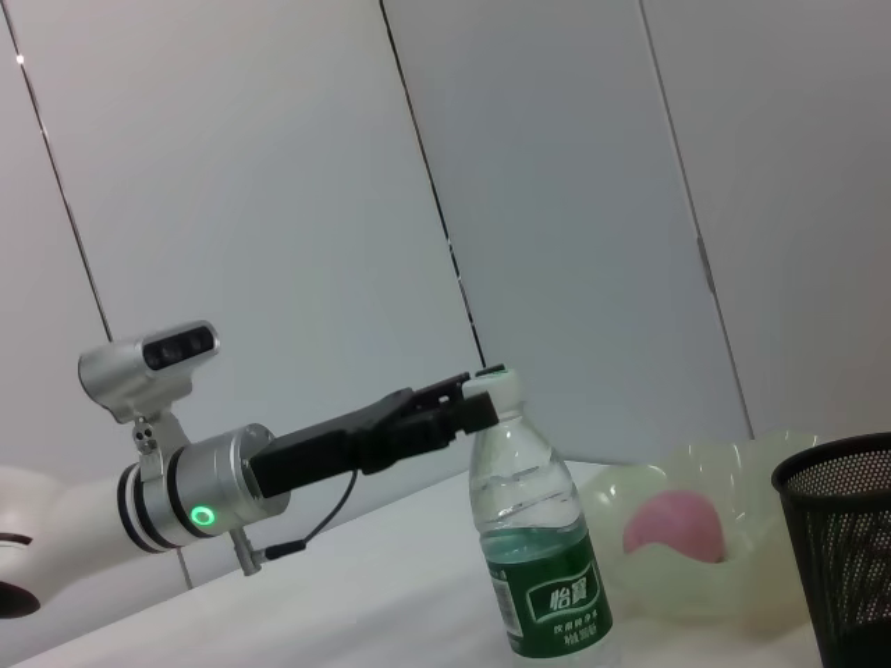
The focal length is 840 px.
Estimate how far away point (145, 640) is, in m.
0.761
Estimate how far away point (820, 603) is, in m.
0.384
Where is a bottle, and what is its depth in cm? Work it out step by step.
Pixel: (536, 535)
Edges: (481, 538), (580, 510)
Apparent size = √((580 − 481)² + (538 − 510)²) = 103 px
Actual size ≈ 5.6 cm
Distance = focal length × actual size / apparent size = 840 × 5.6 / 103 = 45.7 cm
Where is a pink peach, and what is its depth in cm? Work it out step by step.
Pixel: (675, 526)
Edges: (632, 518), (721, 529)
Apparent size = √((721 − 632)² + (529 − 518)²) = 90 px
Actual size ≈ 5.7 cm
Distance = focal length × actual size / apparent size = 840 × 5.7 / 90 = 53.2 cm
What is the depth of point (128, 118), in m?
0.884
